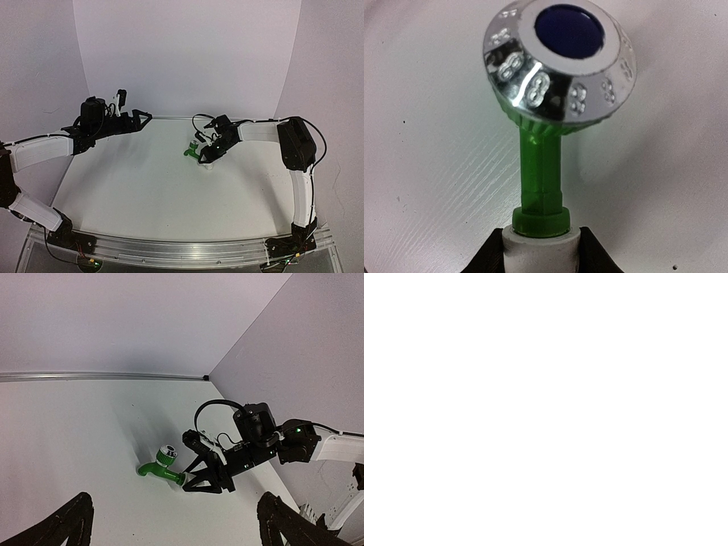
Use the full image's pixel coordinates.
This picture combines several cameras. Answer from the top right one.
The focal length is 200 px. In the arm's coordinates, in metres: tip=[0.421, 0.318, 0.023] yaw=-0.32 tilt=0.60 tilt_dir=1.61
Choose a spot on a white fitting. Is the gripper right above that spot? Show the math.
White fitting: at (540, 250)
Spot straight below the gripper: (546, 235)
Offset right in the image ≈ 0.003 m
Offset up in the image ≈ 0.002 m
Image right, in the arm's axes = (cos(yaw), sin(yaw)) = (cos(-0.32), sin(-0.32)) = (0.949, -0.315)
Image up, in the arm's axes = (-sin(yaw), cos(yaw)) = (0.315, 0.949)
Move = offset right × image right + offset up × image up = 0.003 × (0.949, -0.315) + 0.002 × (0.315, 0.949) = (0.003, 0.001) m
Goal = tip + move = (0.421, 0.318) + (0.003, 0.001) = (0.424, 0.319) m
Distance to move = √(0.003² + 0.001²) = 0.003 m
Lined up (within 0.02 m)? 0.003 < 0.02, so yes
